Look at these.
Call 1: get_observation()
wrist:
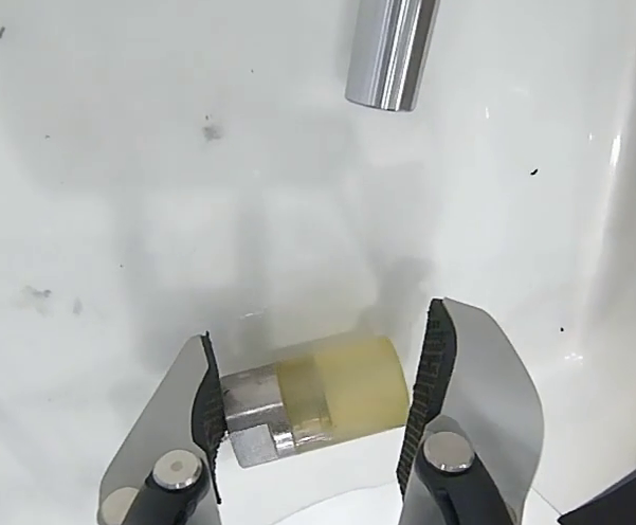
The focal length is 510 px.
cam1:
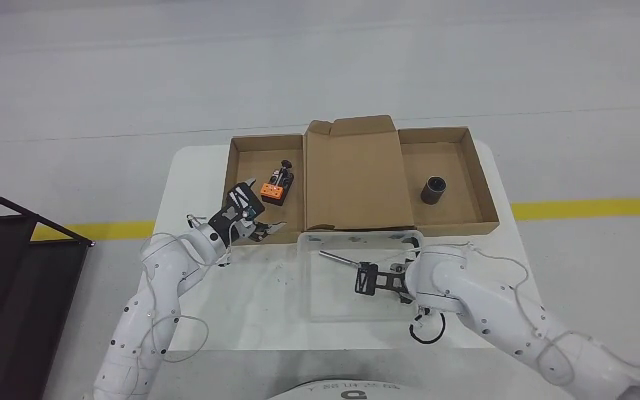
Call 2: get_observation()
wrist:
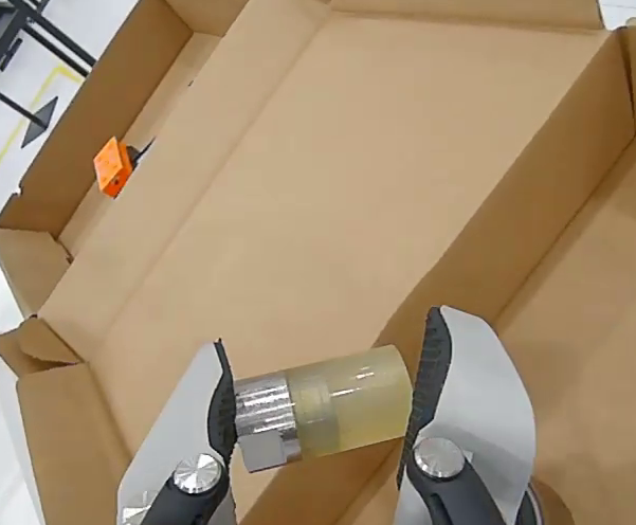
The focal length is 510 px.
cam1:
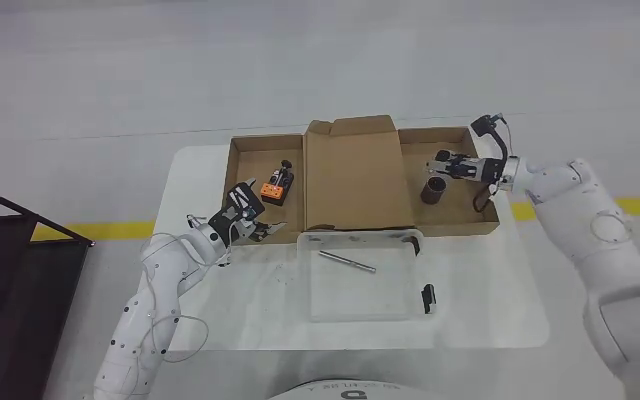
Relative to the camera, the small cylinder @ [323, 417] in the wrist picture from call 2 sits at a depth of 11.8 cm.
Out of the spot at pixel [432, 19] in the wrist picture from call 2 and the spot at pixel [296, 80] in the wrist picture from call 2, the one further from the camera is the spot at pixel [296, 80] in the wrist picture from call 2.
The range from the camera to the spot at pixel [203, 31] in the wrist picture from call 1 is 9.9 cm.
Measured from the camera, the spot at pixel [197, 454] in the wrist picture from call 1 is 8.7 cm away.
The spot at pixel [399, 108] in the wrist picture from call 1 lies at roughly 9.9 cm from the camera.
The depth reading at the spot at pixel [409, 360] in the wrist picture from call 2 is 22.1 cm.
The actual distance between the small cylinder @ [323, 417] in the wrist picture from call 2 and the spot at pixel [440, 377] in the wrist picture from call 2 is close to 3.3 cm.
